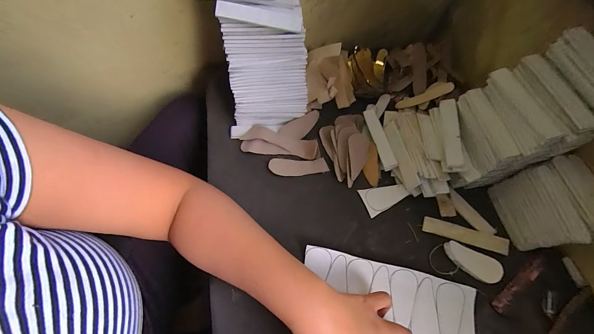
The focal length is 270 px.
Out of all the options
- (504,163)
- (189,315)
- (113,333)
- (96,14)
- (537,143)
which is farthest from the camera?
(189,315)

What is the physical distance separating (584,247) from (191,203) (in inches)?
18.59

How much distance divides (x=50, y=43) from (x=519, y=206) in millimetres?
713

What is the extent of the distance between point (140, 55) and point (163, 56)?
37 millimetres

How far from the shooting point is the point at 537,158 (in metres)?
0.324

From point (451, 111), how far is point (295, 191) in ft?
0.818

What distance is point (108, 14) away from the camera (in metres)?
0.399

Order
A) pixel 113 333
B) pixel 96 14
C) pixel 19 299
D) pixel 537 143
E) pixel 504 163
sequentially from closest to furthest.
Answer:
pixel 19 299, pixel 113 333, pixel 537 143, pixel 504 163, pixel 96 14

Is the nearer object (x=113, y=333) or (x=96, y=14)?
(x=113, y=333)

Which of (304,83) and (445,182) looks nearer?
(445,182)

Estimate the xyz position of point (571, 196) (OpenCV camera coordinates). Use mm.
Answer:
(302, 33, 295)

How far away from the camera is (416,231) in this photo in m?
0.364

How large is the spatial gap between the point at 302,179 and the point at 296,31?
200 millimetres

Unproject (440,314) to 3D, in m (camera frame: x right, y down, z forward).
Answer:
(0.170, 0.175, 0.317)

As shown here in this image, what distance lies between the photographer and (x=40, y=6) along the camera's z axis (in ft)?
1.225

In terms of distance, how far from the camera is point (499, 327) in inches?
12.32

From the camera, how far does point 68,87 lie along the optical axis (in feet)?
1.531

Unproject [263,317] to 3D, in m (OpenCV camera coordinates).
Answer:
(-0.039, 0.174, 0.310)

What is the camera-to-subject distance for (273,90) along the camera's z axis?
0.394 meters

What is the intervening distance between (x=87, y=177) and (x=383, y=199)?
0.342 m

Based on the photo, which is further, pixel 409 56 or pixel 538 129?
pixel 409 56

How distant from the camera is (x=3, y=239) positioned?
183 millimetres

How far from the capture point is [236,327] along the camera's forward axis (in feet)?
0.978
